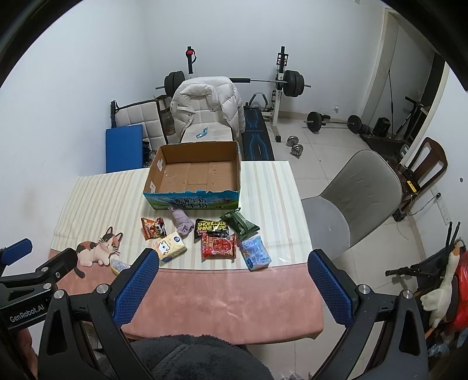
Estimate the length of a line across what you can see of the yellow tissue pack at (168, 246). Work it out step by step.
Real span ≈ 7.1 cm
Edges: (164, 237), (175, 257)
Span in pixels = √((175 − 164)² + (257 − 237)²) = 23 px
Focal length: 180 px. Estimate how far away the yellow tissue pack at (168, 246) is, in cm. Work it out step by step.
Depth = focal length × real span ÷ span in pixels = 180 × 7.1 ÷ 23 = 55.6 cm
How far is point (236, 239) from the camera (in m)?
0.579
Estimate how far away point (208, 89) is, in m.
1.228
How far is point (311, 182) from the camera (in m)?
1.616
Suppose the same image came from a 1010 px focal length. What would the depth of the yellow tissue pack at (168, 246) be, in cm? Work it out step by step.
Depth = focal length × real span ÷ span in pixels = 1010 × 7.1 ÷ 23 = 311.8 cm
